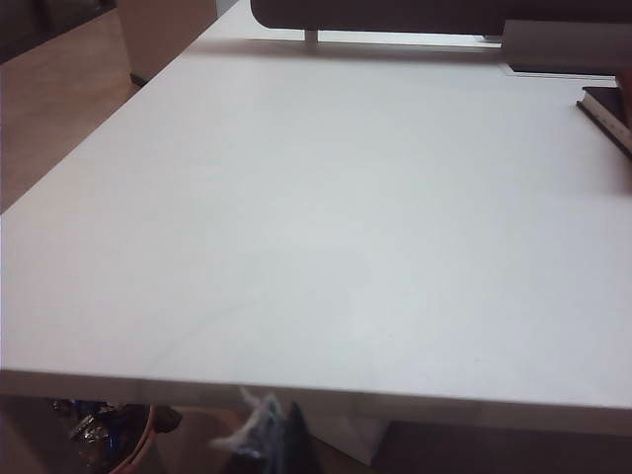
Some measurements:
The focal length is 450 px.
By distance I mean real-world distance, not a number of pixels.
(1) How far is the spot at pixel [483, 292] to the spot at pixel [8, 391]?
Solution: ~29.1 cm
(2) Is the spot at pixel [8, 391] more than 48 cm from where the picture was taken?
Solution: no
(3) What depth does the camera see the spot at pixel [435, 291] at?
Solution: ~29.5 cm
